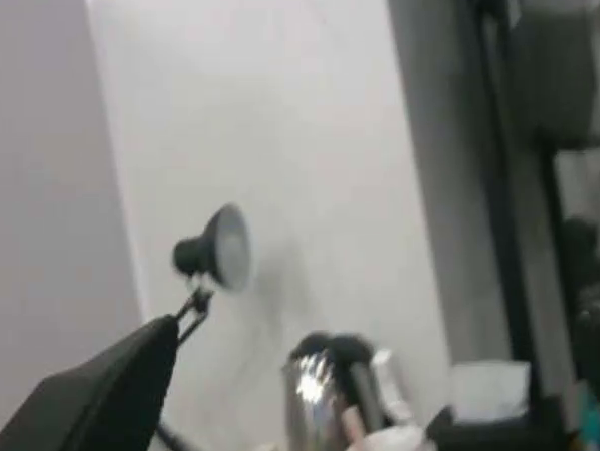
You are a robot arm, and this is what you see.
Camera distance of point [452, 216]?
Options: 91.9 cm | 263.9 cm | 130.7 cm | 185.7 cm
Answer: 91.9 cm
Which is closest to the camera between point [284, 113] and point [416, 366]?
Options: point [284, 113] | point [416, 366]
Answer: point [416, 366]
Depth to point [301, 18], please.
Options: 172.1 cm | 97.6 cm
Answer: 97.6 cm
